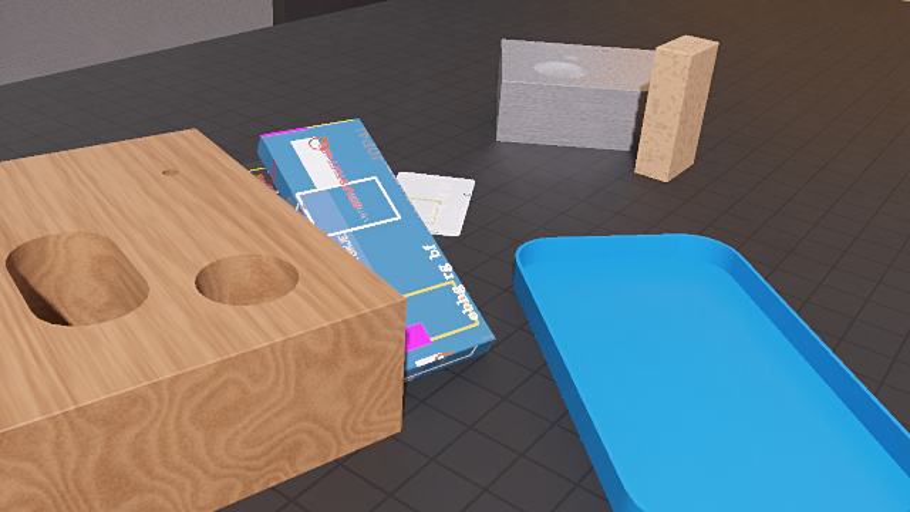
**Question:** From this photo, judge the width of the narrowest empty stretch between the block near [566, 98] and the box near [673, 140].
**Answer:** 0.2 inches

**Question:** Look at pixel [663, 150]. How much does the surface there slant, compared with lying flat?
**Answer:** 90°

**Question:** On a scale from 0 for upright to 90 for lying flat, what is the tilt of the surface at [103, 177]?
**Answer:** 90°

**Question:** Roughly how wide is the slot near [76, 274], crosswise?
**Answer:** 1.7 inches

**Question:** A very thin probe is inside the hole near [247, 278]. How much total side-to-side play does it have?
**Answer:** 1.6 inches

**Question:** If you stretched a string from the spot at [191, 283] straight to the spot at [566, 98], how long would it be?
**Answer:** 15.4 inches

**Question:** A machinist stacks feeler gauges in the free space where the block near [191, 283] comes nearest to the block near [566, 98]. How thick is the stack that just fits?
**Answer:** 10.0 inches

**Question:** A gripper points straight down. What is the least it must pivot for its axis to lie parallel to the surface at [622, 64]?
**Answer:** 90°

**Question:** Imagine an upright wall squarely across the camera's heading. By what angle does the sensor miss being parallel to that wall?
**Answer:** 29°

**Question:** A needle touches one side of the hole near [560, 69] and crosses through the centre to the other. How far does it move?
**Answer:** 1.7 inches

